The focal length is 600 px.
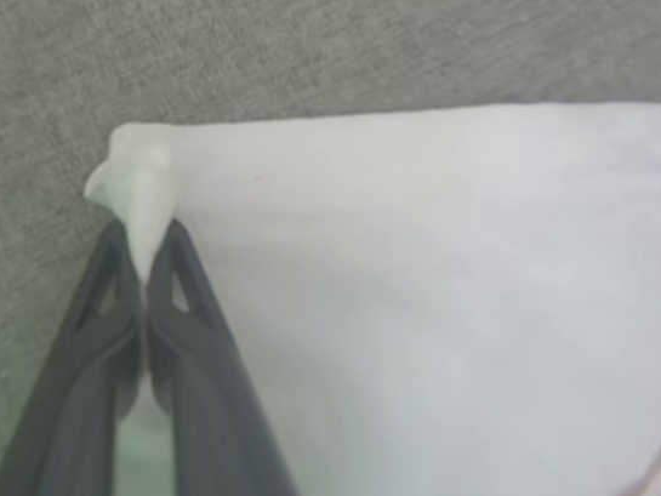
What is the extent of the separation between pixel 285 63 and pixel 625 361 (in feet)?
0.30

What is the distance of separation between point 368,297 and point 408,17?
6.1 cm

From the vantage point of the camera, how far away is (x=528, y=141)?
13.7cm

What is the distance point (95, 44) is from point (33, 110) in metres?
0.02

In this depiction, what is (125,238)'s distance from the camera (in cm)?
9.3

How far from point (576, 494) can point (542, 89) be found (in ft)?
0.27

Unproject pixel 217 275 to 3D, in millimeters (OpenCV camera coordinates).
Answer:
(-21, 5, 113)

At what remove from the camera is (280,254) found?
117 mm

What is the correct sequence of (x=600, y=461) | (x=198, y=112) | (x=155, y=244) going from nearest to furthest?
(x=155, y=244) → (x=198, y=112) → (x=600, y=461)

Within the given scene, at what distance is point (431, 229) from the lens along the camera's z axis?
0.13 metres

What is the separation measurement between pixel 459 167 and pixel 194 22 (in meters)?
0.06

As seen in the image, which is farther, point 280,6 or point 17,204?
point 280,6

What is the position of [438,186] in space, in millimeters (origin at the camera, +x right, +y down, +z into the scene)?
(21, -13, 129)

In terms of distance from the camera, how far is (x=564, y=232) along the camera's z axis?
138mm

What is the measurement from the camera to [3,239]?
0.326ft

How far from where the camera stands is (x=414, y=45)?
5.23 inches

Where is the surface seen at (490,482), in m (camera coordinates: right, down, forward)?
(0.029, 0.044, 0.128)

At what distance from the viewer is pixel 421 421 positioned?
125 millimetres

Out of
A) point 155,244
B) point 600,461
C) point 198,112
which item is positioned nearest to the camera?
point 155,244

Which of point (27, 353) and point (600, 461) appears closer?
point (27, 353)

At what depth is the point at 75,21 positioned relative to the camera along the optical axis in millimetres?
106

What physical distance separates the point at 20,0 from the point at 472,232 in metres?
0.10
